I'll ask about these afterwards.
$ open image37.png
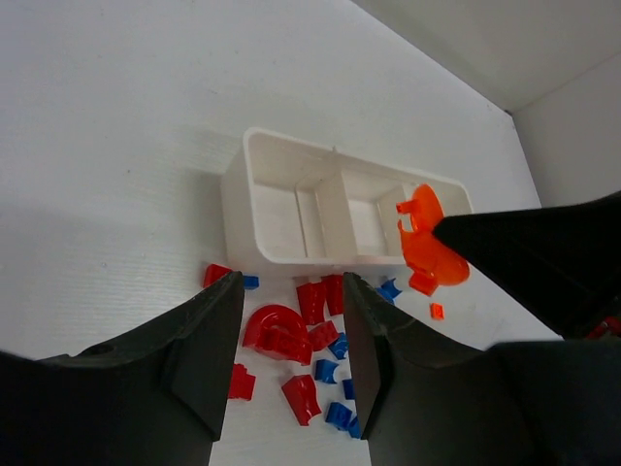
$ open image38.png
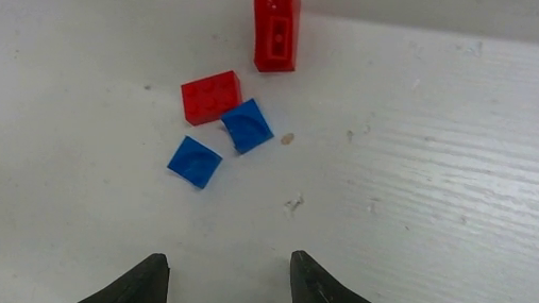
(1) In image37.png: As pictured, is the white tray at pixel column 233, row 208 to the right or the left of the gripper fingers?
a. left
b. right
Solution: a.
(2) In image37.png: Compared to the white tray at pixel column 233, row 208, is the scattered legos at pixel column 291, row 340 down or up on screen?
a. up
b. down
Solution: b.
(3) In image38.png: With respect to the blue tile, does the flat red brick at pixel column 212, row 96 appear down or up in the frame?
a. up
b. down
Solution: a.
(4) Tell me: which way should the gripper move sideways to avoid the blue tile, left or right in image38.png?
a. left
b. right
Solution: b.
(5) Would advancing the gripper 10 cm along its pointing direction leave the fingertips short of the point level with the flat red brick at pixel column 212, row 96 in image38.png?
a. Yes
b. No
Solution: b.
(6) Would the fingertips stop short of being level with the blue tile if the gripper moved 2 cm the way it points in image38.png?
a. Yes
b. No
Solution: a.
